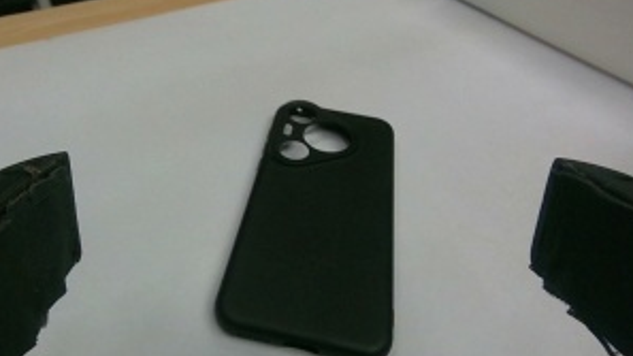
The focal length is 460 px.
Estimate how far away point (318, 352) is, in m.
0.194
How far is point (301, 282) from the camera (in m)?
0.211
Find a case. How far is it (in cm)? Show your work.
Location: (312, 224)
Edge pixels: (246, 213), (392, 245)
Span in pixels = √((392 - 246)² + (245 - 213)²) = 149 px
Real span ≈ 7.5 cm
Depth = focal length × real span / span in pixels = 460 × 7.5 / 149 = 23.2 cm
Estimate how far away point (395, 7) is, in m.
0.453
